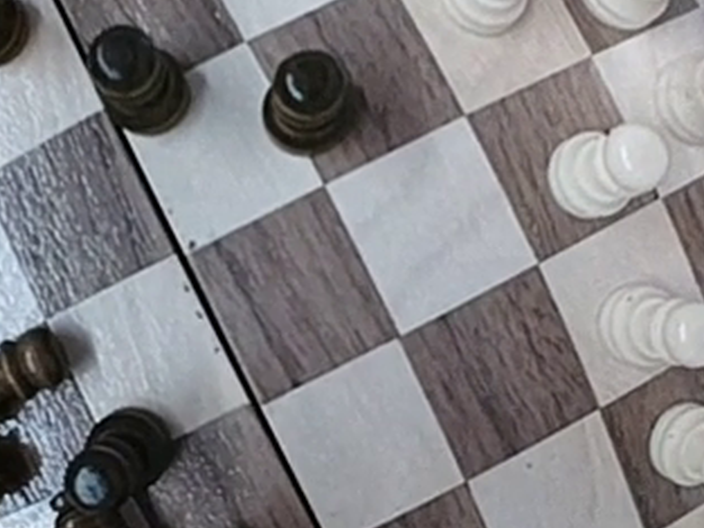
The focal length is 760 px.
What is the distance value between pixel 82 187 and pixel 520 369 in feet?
0.290

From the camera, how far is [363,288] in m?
0.138

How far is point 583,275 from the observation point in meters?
0.142

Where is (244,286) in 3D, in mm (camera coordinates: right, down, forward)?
(-19, 4, 136)

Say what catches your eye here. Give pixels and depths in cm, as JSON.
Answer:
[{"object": "board", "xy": [457, 376], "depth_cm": 13.9}]

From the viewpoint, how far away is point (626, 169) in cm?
11.7

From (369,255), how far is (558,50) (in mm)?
55

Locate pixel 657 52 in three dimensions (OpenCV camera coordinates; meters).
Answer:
(0.063, -0.043, 0.144)

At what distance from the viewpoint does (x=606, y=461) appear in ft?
0.465

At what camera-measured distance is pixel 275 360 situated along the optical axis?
0.137m

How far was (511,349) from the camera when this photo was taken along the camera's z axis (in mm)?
140

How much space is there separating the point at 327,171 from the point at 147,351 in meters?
0.046

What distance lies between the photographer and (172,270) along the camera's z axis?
5.34 inches

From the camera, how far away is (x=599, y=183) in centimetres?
13.0

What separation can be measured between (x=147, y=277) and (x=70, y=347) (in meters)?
0.020
